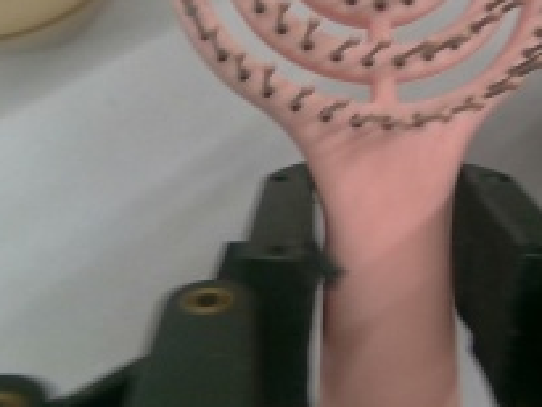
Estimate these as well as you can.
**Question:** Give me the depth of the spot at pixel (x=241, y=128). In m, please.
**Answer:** About 0.192 m

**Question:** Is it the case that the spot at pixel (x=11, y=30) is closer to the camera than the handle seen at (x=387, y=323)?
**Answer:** No

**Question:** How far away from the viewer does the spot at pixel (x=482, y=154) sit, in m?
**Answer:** About 0.189 m

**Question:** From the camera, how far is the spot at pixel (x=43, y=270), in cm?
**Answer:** About 16.6 cm

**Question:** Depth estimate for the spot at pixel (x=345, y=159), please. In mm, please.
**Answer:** About 90 mm

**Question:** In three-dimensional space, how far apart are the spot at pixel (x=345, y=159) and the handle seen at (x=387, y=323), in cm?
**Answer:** About 2.7 cm

